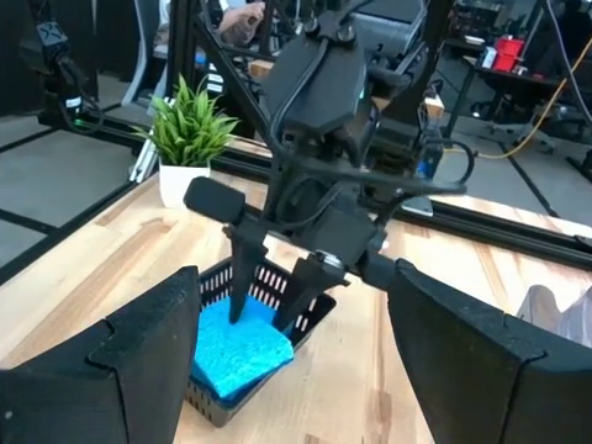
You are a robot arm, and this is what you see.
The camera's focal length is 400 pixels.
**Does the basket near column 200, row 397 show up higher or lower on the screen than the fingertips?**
In the photo, the basket near column 200, row 397 appears lower than the fingertips.

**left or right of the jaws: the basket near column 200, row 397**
Easy: left.

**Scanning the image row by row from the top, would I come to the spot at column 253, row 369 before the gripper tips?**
No.

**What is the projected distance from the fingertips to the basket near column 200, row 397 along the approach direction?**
Around 13cm to go.

